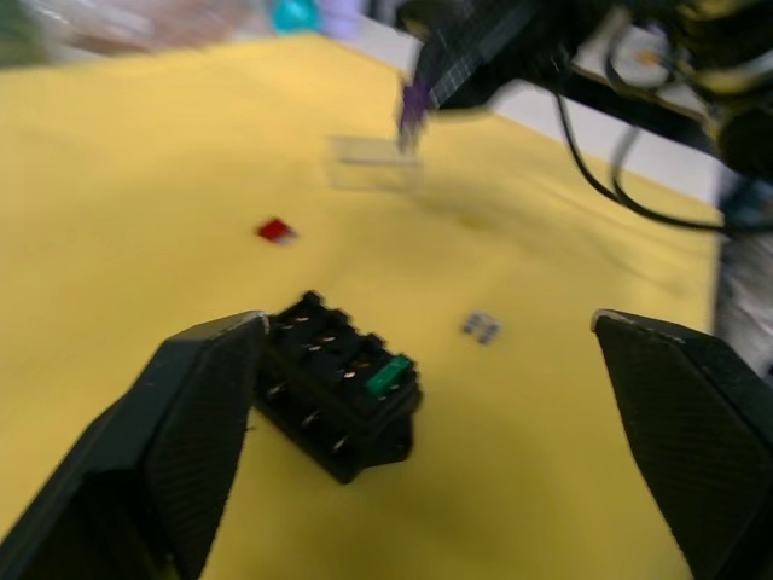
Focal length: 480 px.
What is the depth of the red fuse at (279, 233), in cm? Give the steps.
True size ~ 1.9 cm
Edges: (262, 223), (290, 240)
Size in pixels = sqrt((290 - 262)**2 + (240 - 223)**2) = 33 px
Distance from the camera = focal length * true size / size in pixels = 480 * 1.9 / 33 = 27.6 cm
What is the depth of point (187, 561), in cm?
6.5
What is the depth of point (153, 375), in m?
0.07
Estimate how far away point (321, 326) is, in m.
0.19
